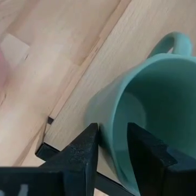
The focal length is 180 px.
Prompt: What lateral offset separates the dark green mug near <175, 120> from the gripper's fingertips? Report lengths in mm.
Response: right: 51

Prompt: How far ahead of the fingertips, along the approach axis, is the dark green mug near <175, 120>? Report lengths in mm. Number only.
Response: 31

